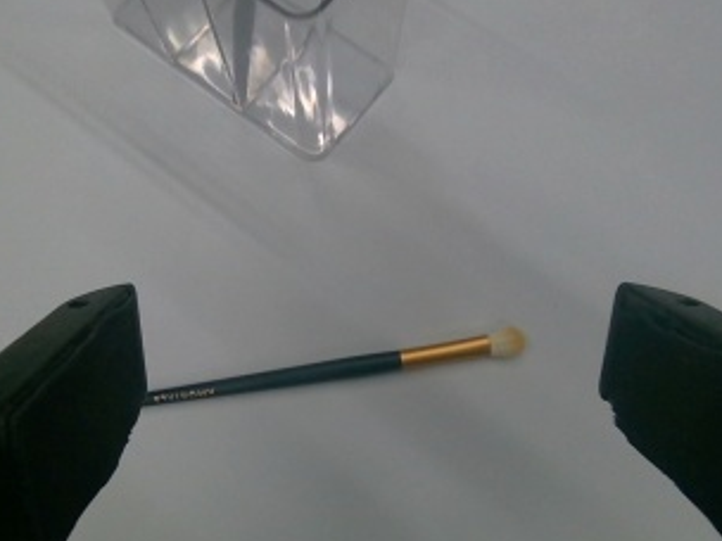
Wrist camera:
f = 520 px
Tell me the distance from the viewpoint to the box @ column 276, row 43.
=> 6.0 inches
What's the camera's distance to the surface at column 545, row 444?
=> 7.7 inches
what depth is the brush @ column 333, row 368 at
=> 7.7 inches
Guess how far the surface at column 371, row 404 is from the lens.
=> 7.7 inches
